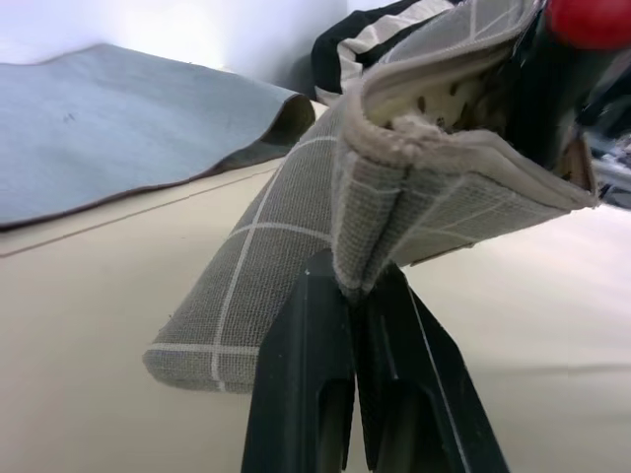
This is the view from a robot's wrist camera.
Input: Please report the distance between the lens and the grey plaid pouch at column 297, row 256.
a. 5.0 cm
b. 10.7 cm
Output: b
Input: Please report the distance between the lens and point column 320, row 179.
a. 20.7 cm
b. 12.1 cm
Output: b
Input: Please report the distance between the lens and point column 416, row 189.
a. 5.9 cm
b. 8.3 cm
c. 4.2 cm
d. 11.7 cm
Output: a
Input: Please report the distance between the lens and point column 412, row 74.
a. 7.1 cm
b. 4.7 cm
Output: a
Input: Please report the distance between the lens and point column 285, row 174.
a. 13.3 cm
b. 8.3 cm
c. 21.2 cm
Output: a
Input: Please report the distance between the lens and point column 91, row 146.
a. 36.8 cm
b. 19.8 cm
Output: a
